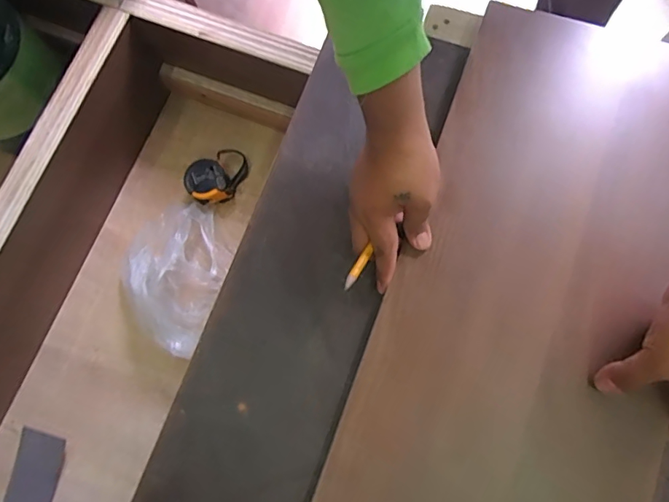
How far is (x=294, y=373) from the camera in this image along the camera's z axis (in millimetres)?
457

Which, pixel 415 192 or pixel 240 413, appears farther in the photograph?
pixel 240 413

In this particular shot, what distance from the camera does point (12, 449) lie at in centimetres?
60.6

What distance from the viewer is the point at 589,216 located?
0.442 metres

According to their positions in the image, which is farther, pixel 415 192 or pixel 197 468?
pixel 197 468

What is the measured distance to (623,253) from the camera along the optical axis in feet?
1.413

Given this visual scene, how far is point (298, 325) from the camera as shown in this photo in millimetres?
467

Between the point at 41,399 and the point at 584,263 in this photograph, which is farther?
the point at 41,399

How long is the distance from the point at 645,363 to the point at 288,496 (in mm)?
328

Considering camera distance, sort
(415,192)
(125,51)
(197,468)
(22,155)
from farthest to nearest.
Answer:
(125,51)
(22,155)
(197,468)
(415,192)

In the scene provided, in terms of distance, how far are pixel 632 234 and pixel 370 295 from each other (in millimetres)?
251

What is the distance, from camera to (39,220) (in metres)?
0.556

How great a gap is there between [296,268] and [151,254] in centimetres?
23.0

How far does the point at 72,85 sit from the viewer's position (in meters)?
0.549

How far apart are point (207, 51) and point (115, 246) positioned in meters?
0.317

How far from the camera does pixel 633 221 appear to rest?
0.434m

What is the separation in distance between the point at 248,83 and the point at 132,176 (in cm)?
22.5

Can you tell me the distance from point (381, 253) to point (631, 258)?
0.231 metres

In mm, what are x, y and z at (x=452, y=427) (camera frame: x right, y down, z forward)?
(105, 156, 411)

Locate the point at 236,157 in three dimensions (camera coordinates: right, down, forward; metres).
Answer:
(-0.142, -0.136, 0.672)

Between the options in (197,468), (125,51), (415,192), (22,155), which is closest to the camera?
(415,192)

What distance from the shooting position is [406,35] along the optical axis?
1.140 feet

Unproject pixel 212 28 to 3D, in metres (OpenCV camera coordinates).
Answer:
(-0.147, -0.268, 0.560)
